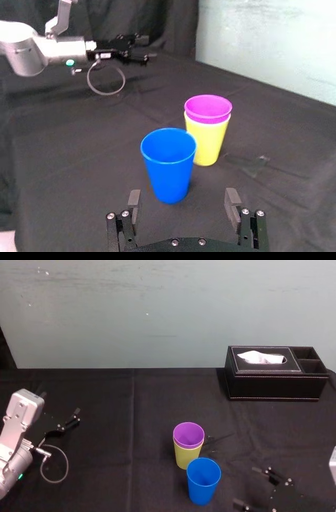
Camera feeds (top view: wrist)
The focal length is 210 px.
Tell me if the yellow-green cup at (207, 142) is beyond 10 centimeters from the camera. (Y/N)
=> Y
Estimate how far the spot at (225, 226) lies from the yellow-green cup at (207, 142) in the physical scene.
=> 10.6 centimeters
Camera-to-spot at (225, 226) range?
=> 24.0 centimeters
